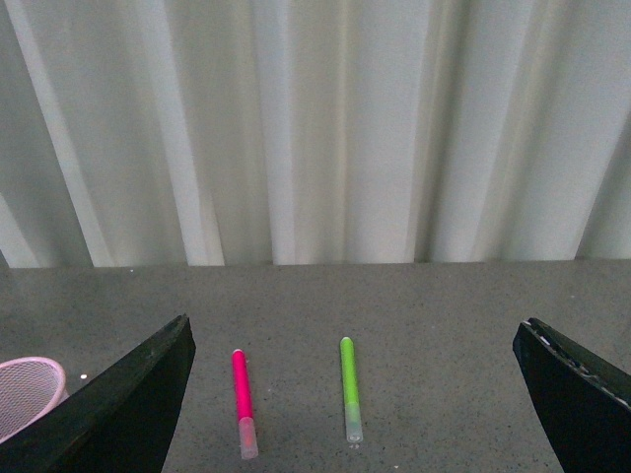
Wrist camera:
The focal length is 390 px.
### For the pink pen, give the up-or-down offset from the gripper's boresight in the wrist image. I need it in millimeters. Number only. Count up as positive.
-276

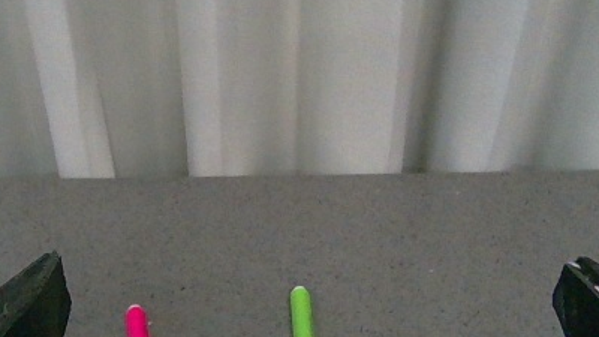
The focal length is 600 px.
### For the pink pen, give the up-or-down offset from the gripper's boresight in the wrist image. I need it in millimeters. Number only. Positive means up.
-276

